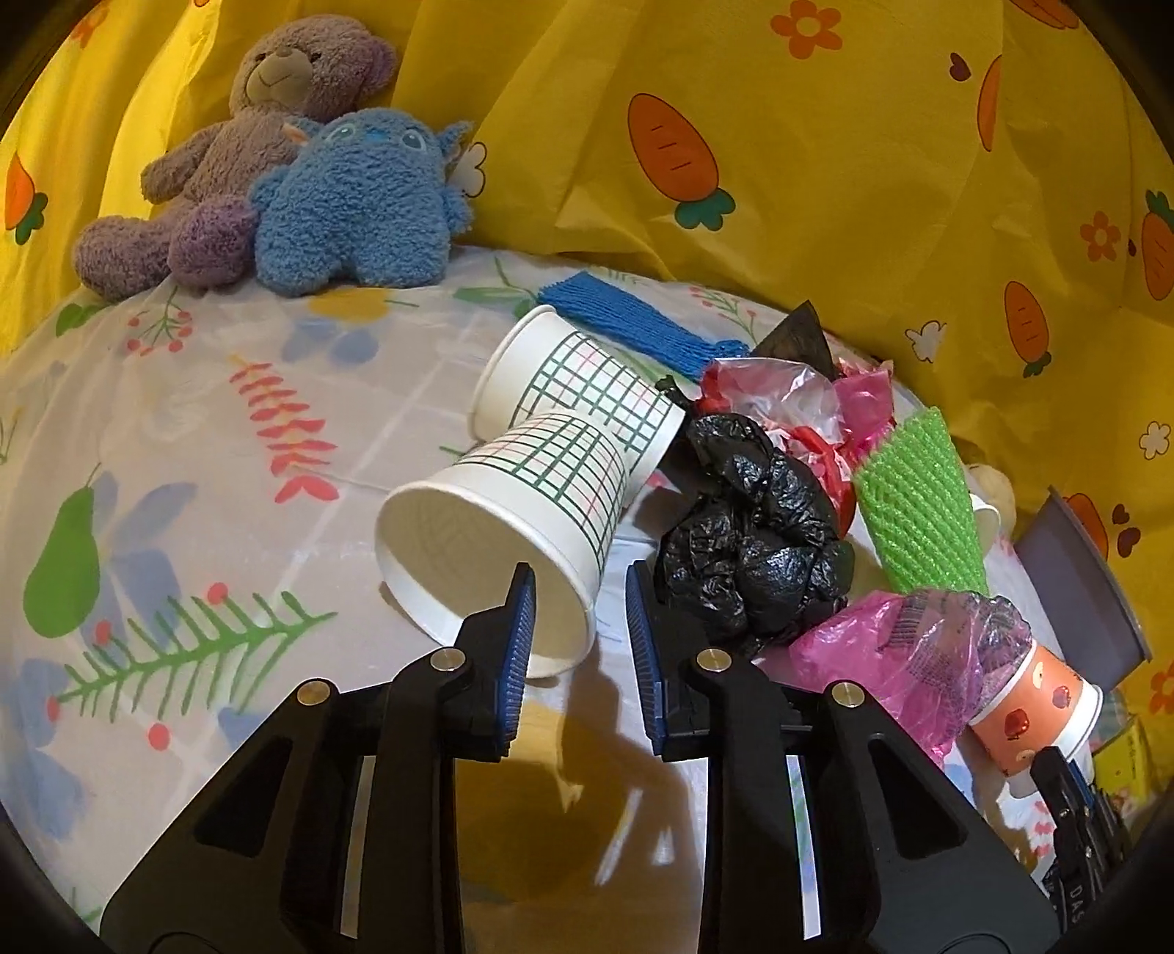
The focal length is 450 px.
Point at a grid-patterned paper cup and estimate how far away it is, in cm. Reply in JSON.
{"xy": [536, 494], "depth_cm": 11.2}
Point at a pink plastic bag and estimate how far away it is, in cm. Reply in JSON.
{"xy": [935, 654], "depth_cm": 9.6}
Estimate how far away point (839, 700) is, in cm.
6.2
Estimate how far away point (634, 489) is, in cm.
17.6
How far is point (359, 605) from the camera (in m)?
0.136
